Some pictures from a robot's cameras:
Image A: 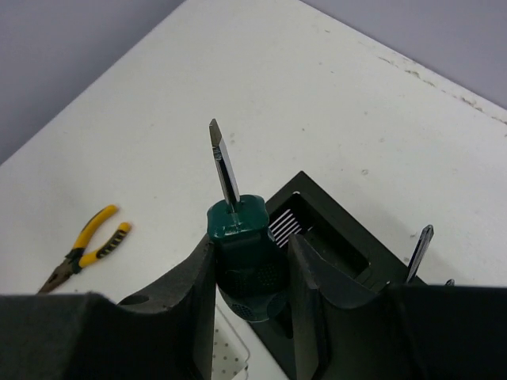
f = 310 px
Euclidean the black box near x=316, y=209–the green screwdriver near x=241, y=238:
12.1 cm
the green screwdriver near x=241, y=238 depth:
12.2 cm
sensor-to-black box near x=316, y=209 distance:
23.2 cm
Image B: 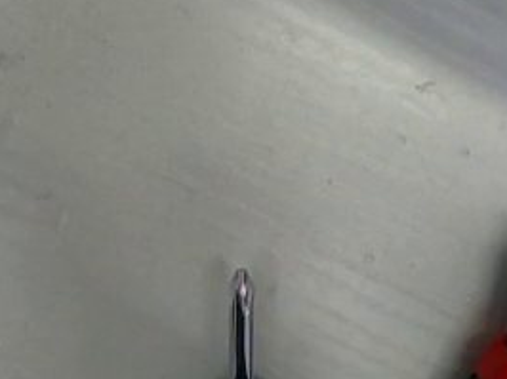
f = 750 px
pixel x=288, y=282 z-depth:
14.1 cm
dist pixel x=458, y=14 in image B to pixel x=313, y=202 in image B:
4.1 cm
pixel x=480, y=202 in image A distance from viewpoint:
32.3 cm
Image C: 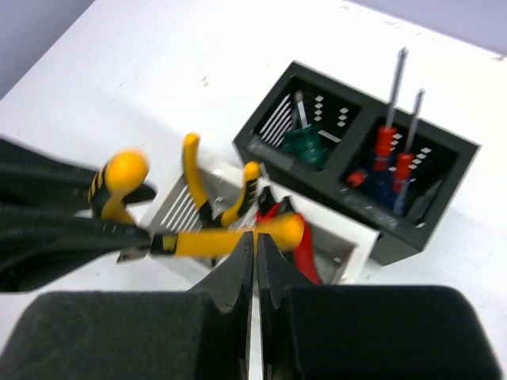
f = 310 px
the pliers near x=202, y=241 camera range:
18.9 cm
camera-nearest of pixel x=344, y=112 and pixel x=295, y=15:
pixel x=344, y=112
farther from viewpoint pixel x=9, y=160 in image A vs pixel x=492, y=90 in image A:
pixel x=9, y=160 in image A
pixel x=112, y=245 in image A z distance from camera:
41.0 cm
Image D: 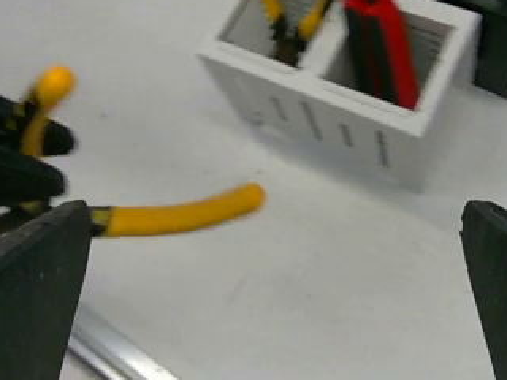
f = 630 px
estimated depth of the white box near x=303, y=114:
49.1 cm
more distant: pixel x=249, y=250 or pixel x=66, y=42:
pixel x=66, y=42
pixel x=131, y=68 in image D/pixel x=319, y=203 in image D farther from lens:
pixel x=131, y=68 in image D
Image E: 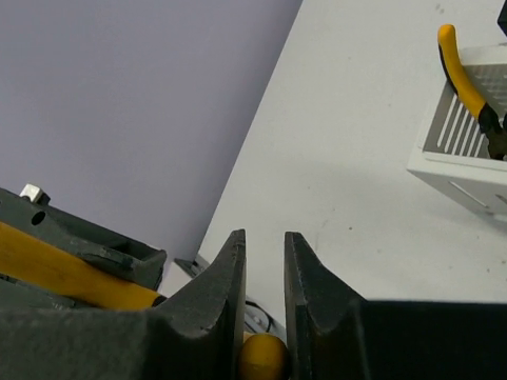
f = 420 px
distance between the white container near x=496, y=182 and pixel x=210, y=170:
55.3 cm
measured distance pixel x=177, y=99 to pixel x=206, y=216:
22.2 cm
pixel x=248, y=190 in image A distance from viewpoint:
39.8 cm
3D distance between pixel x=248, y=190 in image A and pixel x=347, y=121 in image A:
15.4 cm
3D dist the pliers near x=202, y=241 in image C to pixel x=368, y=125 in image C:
18.3 cm
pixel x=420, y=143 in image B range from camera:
13.9 cm
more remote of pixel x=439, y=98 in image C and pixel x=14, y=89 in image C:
pixel x=14, y=89 in image C
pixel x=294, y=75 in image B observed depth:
13.4 cm
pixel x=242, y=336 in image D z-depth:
53.6 cm
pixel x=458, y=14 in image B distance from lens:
13.5 cm
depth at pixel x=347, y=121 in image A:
39.6 cm
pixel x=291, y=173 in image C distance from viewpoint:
27.3 cm
